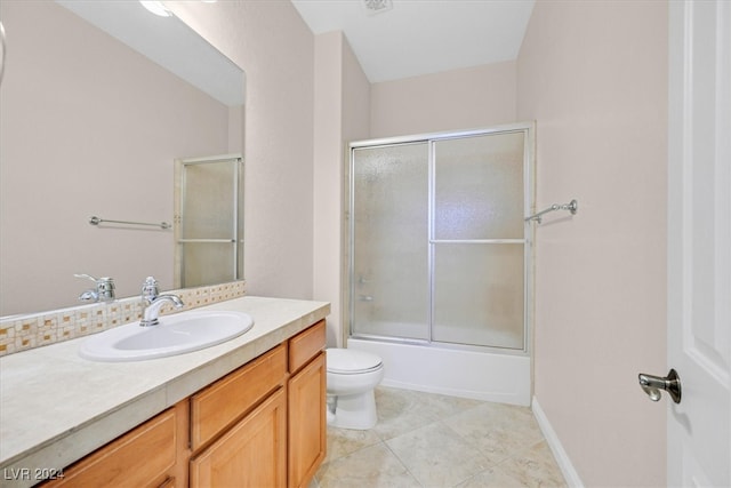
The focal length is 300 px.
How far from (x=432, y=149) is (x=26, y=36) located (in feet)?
7.06

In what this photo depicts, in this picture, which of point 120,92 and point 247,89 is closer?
point 120,92

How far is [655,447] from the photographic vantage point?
0.81m

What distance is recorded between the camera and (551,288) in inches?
66.4

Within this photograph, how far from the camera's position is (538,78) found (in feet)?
6.46

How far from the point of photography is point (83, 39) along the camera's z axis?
967mm

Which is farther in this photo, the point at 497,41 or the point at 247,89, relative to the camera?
the point at 497,41

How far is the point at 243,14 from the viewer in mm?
1657

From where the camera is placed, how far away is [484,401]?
6.92ft

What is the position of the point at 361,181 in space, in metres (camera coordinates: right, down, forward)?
(-0.03, -0.53, 2.53)

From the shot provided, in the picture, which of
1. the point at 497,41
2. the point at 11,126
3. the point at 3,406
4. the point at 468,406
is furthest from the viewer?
the point at 497,41

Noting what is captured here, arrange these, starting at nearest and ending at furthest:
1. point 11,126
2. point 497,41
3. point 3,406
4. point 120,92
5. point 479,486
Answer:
point 3,406 < point 11,126 < point 120,92 < point 479,486 < point 497,41

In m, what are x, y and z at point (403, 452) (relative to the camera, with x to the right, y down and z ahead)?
(0.21, 1.12, 1.60)

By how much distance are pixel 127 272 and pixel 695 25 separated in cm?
163

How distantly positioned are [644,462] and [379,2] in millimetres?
2653

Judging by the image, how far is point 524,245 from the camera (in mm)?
2133

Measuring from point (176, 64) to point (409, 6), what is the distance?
1654 millimetres

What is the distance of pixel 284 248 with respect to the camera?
200cm

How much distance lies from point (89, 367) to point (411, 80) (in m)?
3.19

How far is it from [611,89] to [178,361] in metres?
1.57

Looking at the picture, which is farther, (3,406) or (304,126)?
(304,126)

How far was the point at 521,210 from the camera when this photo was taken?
7.11 ft

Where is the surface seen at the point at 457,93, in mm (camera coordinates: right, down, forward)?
(885, -1452, 2865)
